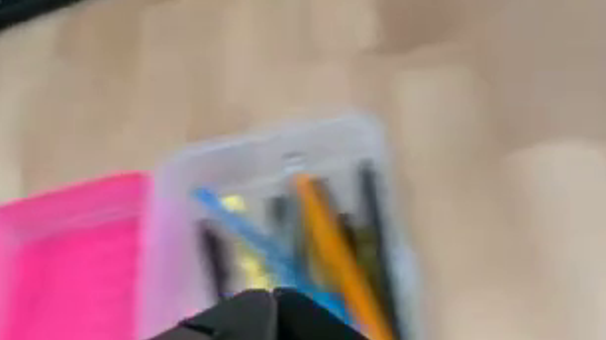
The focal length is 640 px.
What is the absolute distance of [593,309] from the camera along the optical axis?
0.30 meters

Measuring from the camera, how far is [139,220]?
401 millimetres

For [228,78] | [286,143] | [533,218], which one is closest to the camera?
[533,218]

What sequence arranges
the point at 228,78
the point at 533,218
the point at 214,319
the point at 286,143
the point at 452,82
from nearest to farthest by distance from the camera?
the point at 214,319
the point at 533,218
the point at 286,143
the point at 452,82
the point at 228,78

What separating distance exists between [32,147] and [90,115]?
0.05m

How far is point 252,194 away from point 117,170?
11.4 cm

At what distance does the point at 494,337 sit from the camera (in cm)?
30.5

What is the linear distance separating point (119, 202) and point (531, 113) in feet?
0.81

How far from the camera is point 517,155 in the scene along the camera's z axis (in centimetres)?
36.2

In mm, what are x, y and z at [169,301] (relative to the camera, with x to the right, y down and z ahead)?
(-74, 73, 345)

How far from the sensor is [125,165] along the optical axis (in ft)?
1.45

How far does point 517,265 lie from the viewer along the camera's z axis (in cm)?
32.3

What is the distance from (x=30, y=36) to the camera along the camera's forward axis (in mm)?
588

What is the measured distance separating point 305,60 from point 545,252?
20.8cm

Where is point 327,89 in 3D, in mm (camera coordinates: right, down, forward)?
(14, -52, 433)

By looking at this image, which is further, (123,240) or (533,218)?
(123,240)

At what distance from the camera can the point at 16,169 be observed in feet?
1.55

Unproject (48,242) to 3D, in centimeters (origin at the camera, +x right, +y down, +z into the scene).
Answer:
(-17.2, 4.9, 41.3)

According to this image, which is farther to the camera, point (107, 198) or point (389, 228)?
point (107, 198)

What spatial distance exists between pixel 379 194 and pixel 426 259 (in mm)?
45

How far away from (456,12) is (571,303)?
213 millimetres

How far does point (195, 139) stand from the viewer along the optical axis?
0.44 metres

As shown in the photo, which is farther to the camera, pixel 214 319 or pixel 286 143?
pixel 286 143
